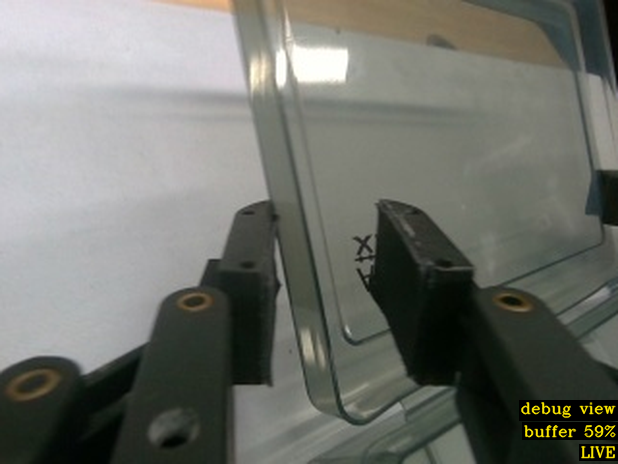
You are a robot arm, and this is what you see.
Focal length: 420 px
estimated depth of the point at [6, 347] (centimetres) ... 9.2
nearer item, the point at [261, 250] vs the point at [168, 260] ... point at [261, 250]
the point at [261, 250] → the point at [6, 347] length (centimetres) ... 6.5
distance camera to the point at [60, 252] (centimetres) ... 10.7
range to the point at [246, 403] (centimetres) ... 11.5
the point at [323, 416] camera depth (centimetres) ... 12.4
